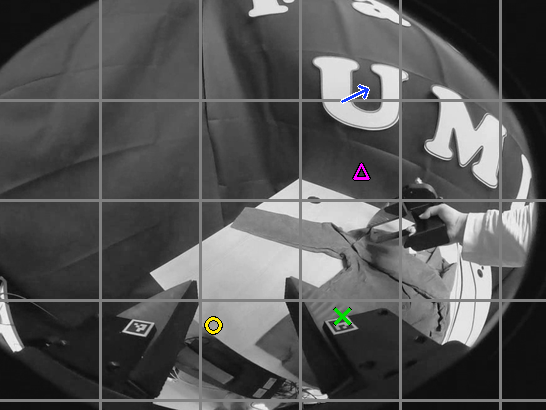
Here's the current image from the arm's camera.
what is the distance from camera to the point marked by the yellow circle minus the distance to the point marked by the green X 245 millimeters
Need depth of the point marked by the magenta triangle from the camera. 656 millimeters
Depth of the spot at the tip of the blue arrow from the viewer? 454 millimeters
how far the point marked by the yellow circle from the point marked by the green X 367 millimeters
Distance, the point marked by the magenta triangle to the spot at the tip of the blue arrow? 325 millimeters
